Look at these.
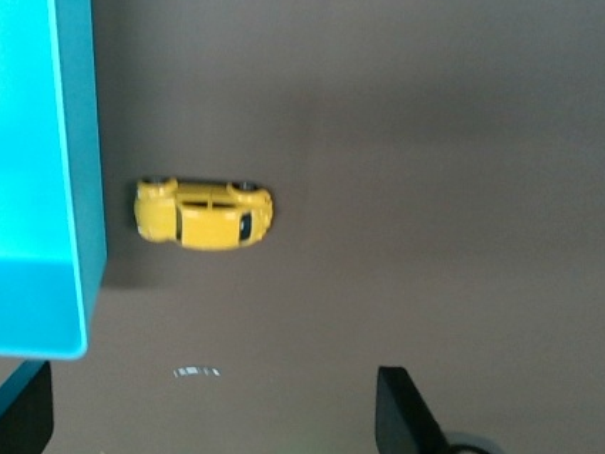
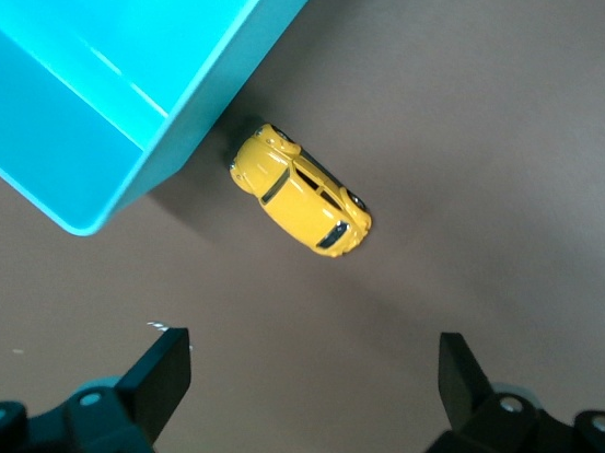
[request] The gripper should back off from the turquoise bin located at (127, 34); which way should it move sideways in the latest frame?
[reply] right
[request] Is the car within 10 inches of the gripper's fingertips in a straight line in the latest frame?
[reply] Yes.
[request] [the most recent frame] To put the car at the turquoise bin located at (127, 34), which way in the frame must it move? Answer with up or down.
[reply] up
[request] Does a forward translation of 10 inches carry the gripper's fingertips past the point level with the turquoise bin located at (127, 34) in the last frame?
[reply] Yes.
